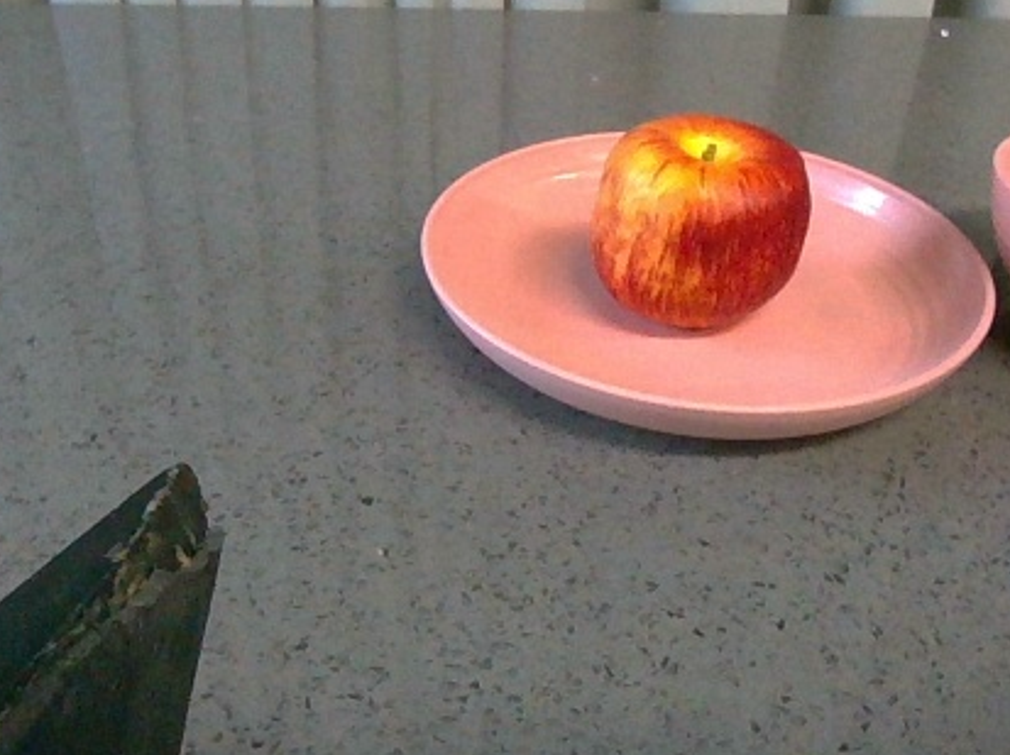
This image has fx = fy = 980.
<question>0.042 m: is the apple wider than that? (yes/no)</question>
<answer>Yes</answer>
<question>What's the depth to the apple? (in metres)</question>
<answer>About 0.295 m</answer>
<question>How far off is the plate at x=884, y=309 from the apple at x=698, y=233? (in metres)</question>
<answer>About 0.092 m</answer>
